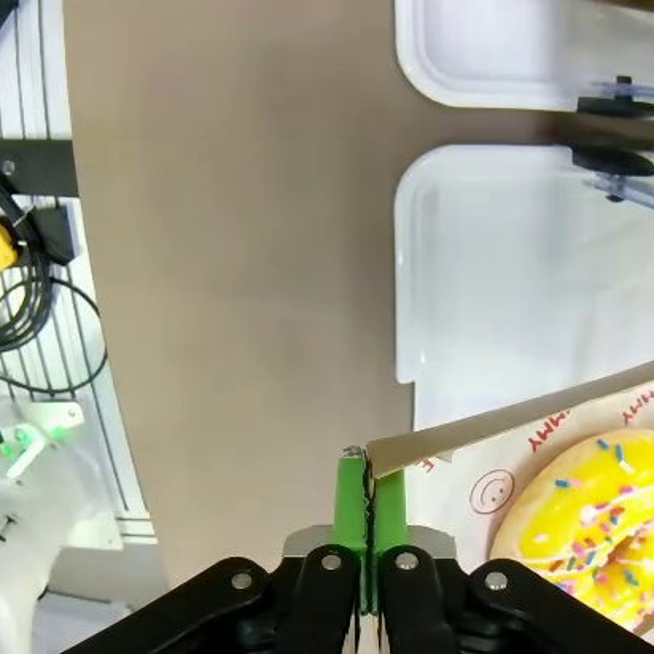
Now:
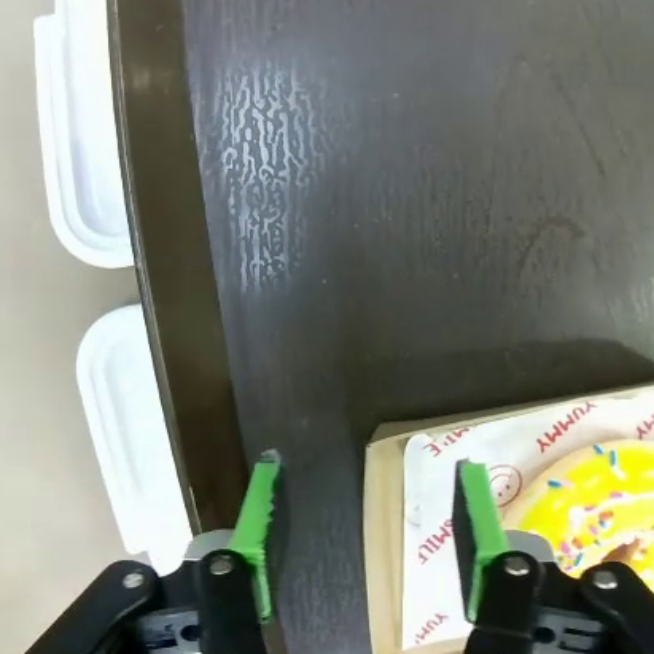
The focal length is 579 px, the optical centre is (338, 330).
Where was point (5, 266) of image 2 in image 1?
[317, 88]
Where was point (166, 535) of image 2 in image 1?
[427, 370]
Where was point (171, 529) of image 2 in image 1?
[432, 364]
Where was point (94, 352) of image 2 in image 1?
[418, 184]
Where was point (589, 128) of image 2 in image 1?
out of view
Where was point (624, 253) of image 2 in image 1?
out of view
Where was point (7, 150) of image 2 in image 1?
out of view
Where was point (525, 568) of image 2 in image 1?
on the gripper
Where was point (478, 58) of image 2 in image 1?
out of view
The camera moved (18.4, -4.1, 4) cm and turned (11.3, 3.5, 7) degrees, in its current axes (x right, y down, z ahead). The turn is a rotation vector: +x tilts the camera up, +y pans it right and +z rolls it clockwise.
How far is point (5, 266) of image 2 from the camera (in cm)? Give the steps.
Match in image 1: (317, 88)
Lens distortion: too large to triangulate
Depth ≈ 36.6 cm
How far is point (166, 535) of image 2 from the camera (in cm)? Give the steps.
Match in image 1: (427, 370)
Lens distortion: too large to triangulate
Depth ≈ 41.1 cm
